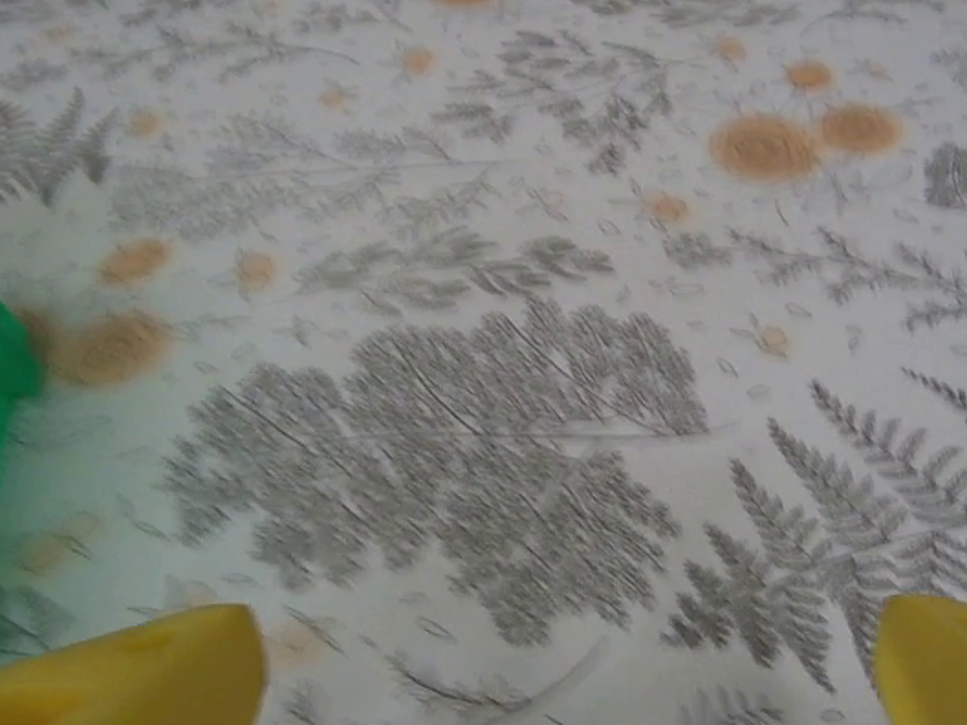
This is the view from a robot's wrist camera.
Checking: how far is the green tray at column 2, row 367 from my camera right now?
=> It's about 207 millimeters away.
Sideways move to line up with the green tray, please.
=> Should be 163 millimeters to the left.
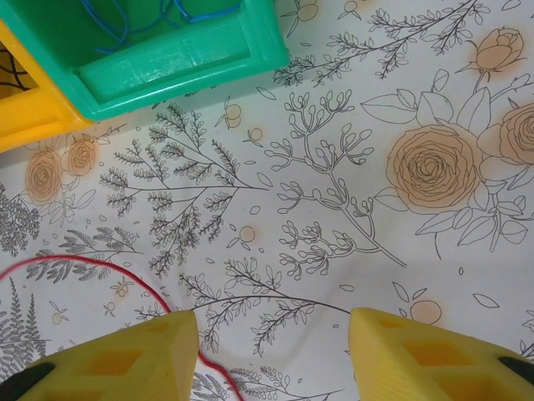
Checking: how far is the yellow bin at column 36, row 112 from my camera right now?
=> It's about 186 millimeters away.
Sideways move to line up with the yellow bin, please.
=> Should be 135 millimeters to the left.
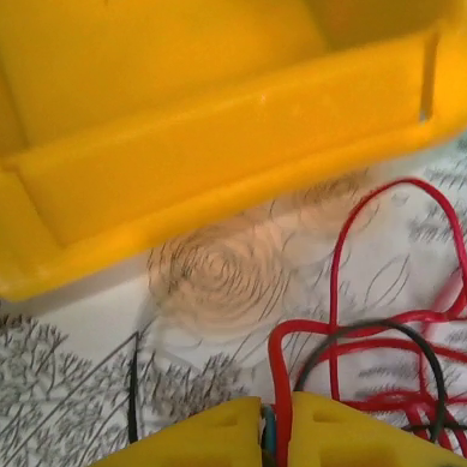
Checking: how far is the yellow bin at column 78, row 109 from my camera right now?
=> It's about 135 millimeters away.
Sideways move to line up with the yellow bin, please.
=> Should be 57 millimeters to the left.
